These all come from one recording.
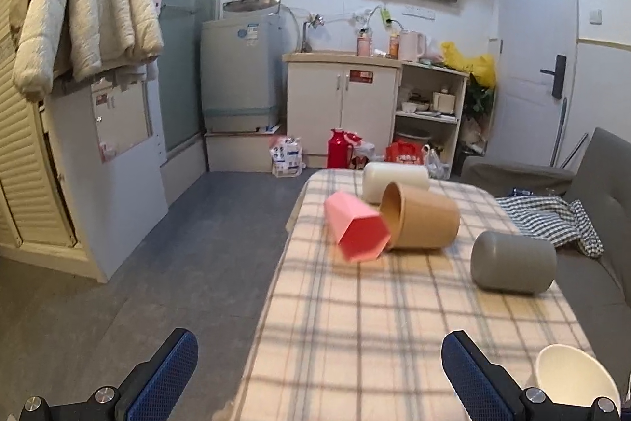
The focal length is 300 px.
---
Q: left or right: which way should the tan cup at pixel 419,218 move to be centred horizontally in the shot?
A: left
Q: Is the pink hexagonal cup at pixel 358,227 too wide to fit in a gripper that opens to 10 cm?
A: No
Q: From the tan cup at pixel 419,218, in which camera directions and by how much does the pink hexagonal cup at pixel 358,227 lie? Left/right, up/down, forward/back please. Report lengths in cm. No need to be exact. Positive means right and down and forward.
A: (-8, 1, 0)
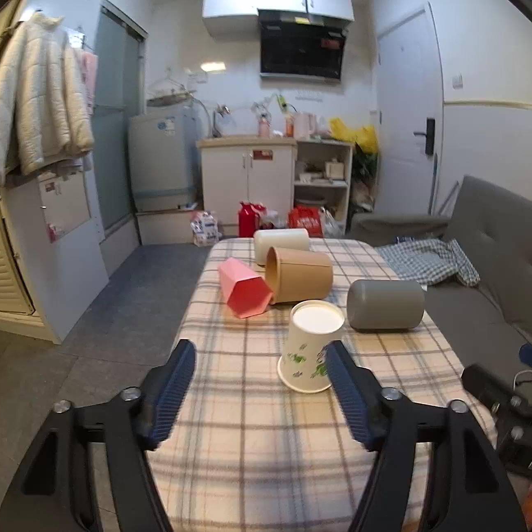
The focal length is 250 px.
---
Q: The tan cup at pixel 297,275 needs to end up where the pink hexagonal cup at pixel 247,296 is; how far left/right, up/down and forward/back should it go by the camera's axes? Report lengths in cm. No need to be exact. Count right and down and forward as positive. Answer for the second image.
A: (-7, 3, 0)
